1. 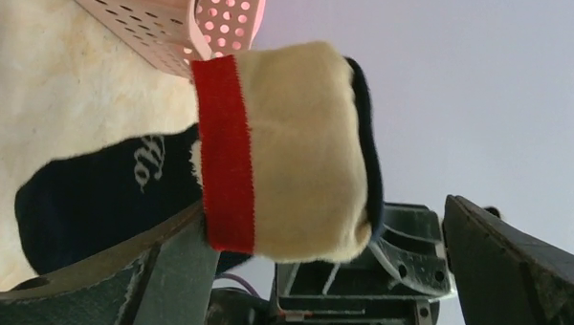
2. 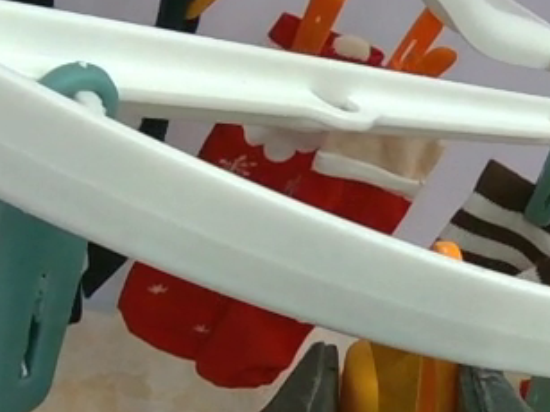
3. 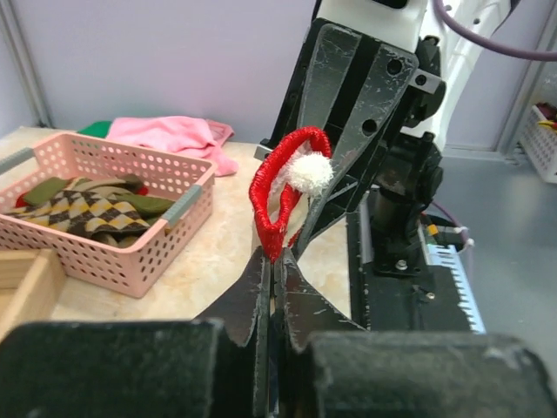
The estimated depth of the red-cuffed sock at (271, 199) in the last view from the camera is 0.149 meters.
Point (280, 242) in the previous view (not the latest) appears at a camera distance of 0.106 meters.
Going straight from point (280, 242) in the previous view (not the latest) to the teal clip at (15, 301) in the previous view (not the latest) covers 0.058 meters.
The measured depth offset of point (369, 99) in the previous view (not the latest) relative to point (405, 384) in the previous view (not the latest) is 0.038 meters.
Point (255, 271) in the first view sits 0.793 meters from the camera.
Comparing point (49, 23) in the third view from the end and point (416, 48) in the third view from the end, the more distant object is point (416, 48) in the third view from the end.
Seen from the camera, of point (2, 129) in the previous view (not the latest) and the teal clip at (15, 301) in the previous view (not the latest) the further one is the teal clip at (15, 301) in the previous view (not the latest).
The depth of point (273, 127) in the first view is 0.115 meters.
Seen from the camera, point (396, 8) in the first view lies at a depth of 0.711 meters.
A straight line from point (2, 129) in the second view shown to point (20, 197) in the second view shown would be 0.009 meters long.
